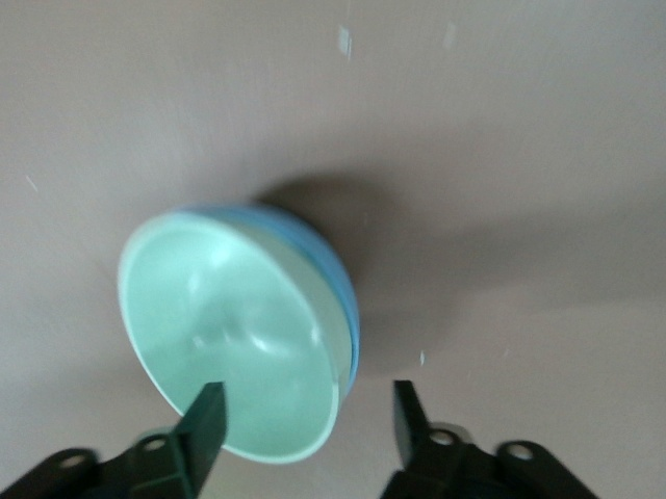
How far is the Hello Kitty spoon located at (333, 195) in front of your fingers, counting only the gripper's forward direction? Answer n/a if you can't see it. n/a
